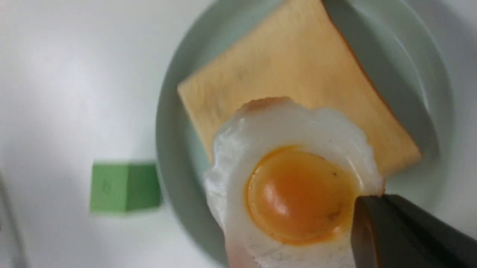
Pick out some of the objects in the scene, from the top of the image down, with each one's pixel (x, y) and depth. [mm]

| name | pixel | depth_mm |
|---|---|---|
| light green plate | [392, 45] | 200 |
| green block | [116, 187] | 239 |

